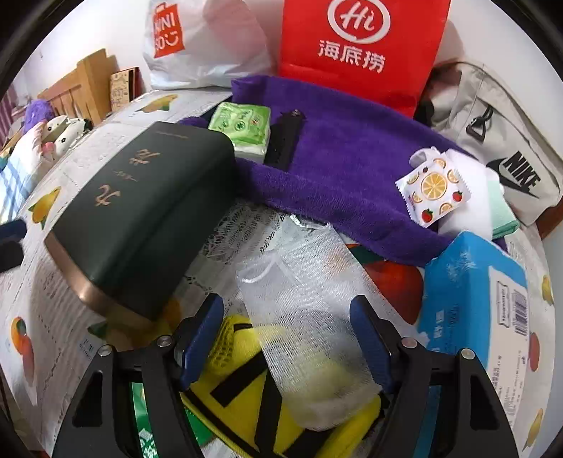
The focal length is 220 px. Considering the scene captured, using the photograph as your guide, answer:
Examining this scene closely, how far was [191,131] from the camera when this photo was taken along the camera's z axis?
0.122 m

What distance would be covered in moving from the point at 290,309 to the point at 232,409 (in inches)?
2.42

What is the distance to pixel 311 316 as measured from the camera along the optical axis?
107mm

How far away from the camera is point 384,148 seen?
0.232 meters

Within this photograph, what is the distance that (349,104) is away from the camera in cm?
25.2

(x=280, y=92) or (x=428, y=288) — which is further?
(x=280, y=92)

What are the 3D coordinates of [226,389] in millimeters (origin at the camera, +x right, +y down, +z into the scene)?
(-28, 77, 83)

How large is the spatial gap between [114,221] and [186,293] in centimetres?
6.8

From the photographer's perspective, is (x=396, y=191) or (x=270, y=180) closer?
(x=270, y=180)

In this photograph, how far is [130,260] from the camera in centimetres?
8.0

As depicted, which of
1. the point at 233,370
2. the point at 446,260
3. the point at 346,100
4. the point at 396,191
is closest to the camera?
the point at 233,370

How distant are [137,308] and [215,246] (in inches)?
2.81

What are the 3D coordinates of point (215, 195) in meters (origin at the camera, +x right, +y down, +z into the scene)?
(-0.041, -0.021, 0.131)

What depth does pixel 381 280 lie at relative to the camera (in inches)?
5.57

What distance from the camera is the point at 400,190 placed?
191 mm

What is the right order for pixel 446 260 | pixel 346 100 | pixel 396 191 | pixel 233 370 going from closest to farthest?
1. pixel 233 370
2. pixel 446 260
3. pixel 396 191
4. pixel 346 100

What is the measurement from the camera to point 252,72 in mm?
290

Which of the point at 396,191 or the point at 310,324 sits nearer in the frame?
the point at 310,324

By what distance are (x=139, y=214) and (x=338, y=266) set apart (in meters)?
0.112

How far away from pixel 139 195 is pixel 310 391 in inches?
4.92

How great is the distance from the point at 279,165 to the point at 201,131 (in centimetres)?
8.6

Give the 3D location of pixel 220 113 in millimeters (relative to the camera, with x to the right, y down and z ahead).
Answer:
(-60, -114, 189)

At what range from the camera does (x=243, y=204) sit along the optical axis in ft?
0.557
